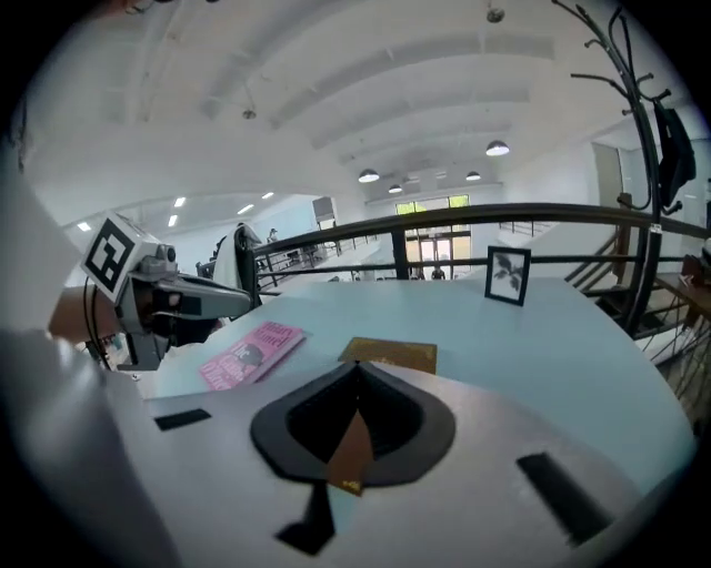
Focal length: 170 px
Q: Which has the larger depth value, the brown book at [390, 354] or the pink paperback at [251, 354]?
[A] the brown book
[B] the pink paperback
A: B
